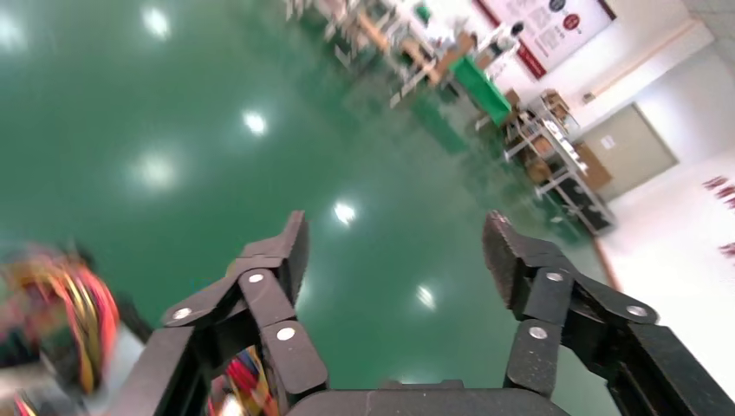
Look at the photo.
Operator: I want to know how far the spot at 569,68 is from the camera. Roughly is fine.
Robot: 502 centimetres.
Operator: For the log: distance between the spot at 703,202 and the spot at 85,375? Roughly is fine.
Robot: Roughly 592 centimetres.
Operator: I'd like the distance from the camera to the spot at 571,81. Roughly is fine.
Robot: The spot at 571,81 sits about 506 centimetres away.
